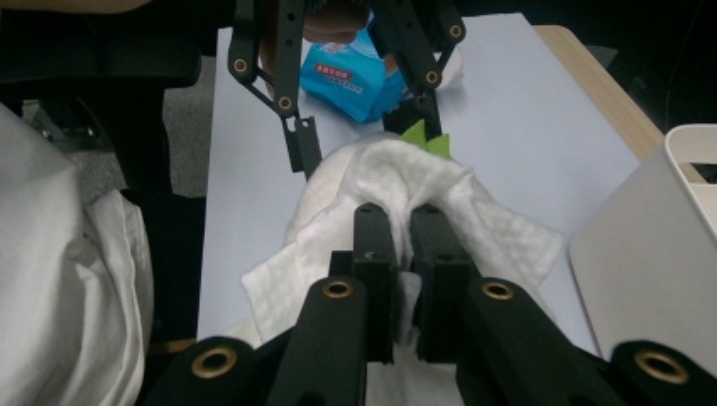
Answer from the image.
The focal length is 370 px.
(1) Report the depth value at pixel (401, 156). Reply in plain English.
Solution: Looking through the camera, pixel (401, 156) is about 108 mm away.
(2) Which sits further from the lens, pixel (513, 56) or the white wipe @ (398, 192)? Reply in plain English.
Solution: As for the white wipe @ (398, 192) and pixel (513, 56), the farther away is pixel (513, 56).
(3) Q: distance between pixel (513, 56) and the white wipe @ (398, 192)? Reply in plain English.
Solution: The distance of pixel (513, 56) from the white wipe @ (398, 192) is about 543 mm.
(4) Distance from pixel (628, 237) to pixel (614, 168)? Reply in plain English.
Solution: The straight-line distance between pixel (614, 168) and pixel (628, 237) is 196 mm.
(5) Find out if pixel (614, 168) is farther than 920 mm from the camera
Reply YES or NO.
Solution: NO
